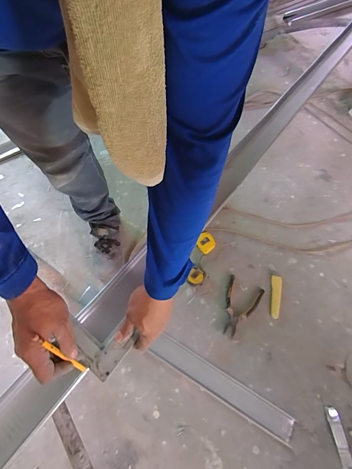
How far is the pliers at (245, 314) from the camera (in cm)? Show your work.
Edge pixels: (230, 274), (232, 338)
True size across the view ≈ 21.6 cm
Size in the image = √((232 - 230)² + (338 - 274)²) = 64 px
Focal length ≈ 280 px
Depth = focal length · true size / size in the image = 280 · 21.6 / 64 = 94.5 cm
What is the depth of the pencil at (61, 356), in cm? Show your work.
Edge pixels: (39, 339), (86, 371)
True size across the view ≈ 8.1 cm
Size in the image = √((86 - 39)² + (371 - 339)²) = 57 px
Depth = focal length · true size / size in the image = 280 · 8.1 / 57 = 39.8 cm
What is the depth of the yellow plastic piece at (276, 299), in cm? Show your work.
Edge pixels: (276, 274), (275, 319)
True size across the view ≈ 15.3 cm
Size in the image = √((276 - 275)² + (319 - 274)²) = 45 px
Depth = focal length · true size / size in the image = 280 · 15.3 / 45 = 95.2 cm
